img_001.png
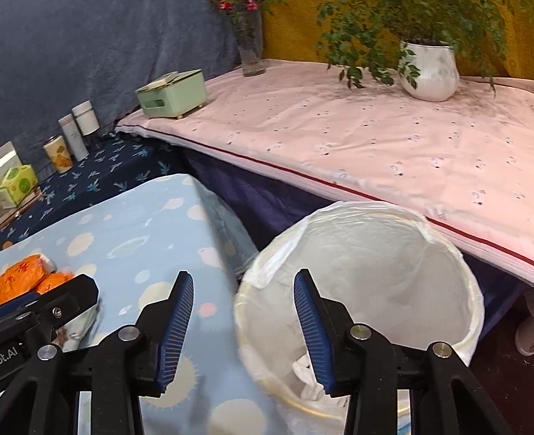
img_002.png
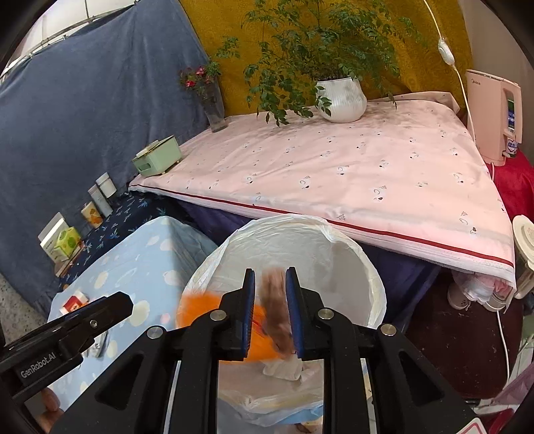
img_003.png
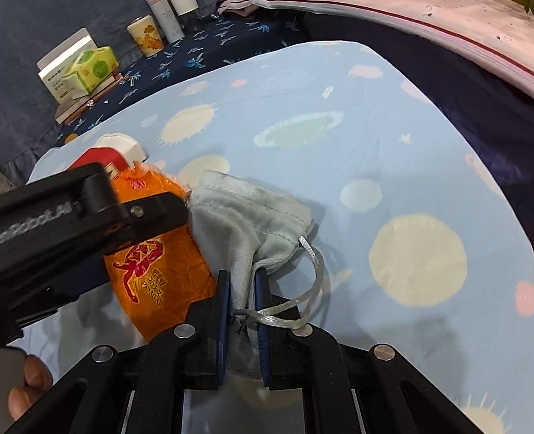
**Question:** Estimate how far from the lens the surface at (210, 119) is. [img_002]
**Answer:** 1030mm

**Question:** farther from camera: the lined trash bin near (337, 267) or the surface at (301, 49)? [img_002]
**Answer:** the surface at (301, 49)

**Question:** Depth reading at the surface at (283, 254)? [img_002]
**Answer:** 337mm

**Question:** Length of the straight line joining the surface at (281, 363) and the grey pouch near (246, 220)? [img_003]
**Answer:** 75mm

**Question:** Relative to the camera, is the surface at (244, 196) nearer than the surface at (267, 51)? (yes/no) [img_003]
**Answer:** yes

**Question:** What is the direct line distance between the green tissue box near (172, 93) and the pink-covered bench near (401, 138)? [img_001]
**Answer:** 590mm

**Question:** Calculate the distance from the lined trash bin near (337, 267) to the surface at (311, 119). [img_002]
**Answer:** 559mm

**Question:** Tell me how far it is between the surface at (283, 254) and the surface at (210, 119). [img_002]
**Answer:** 1010mm

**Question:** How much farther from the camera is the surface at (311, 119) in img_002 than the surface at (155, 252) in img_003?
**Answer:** 513mm

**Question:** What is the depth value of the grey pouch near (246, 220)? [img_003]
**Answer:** 130mm

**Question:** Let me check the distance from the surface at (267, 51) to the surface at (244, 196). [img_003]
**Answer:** 593mm

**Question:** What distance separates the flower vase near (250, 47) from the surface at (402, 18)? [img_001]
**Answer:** 688mm

